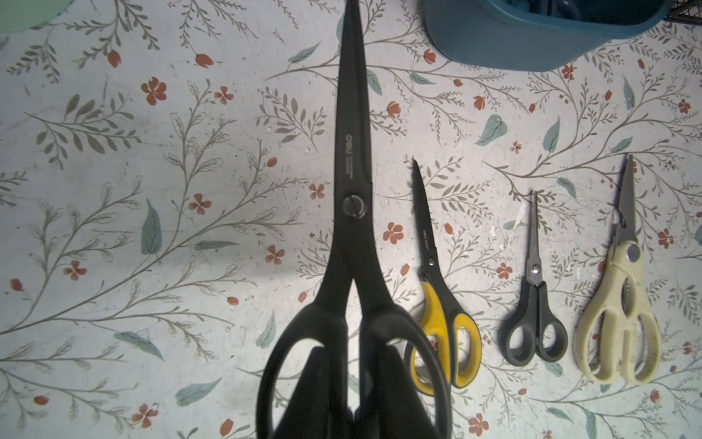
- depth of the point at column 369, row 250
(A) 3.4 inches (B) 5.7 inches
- (A)
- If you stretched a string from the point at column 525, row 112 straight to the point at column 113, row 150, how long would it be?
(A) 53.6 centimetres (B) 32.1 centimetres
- (B)
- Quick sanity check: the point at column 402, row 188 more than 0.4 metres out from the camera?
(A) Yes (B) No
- (B)
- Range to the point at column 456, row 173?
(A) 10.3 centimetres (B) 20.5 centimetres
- (B)
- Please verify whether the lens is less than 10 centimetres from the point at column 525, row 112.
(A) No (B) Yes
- (A)
